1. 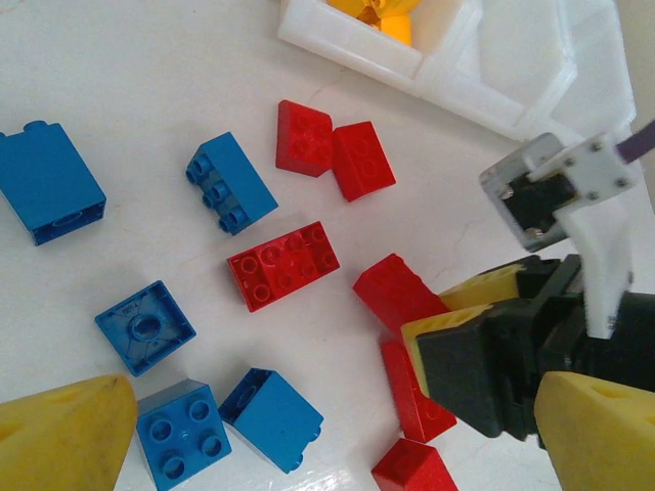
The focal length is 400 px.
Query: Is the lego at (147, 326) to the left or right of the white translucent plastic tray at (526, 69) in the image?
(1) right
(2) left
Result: 2
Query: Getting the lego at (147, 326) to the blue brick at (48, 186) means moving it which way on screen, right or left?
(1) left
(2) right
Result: 1
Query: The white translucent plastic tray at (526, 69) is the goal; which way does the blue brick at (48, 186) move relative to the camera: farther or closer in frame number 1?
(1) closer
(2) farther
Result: 2
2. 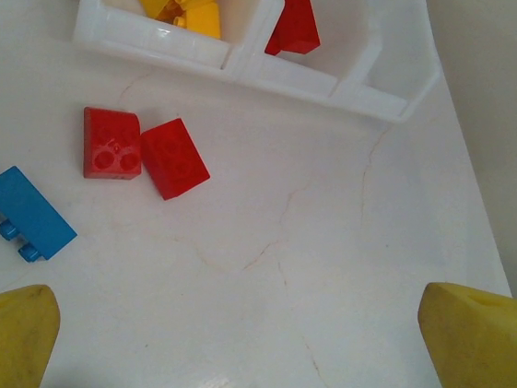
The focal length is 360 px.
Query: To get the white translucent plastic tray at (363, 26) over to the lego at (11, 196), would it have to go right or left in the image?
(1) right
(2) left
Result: 2
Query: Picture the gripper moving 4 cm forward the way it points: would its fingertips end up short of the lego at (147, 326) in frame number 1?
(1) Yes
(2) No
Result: 1
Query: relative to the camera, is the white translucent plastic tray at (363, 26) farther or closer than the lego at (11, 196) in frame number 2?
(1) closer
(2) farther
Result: 2
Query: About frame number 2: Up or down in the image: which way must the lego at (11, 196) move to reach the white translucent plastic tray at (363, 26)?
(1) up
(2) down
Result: 1
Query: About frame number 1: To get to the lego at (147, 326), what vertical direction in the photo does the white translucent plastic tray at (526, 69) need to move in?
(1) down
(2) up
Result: 1
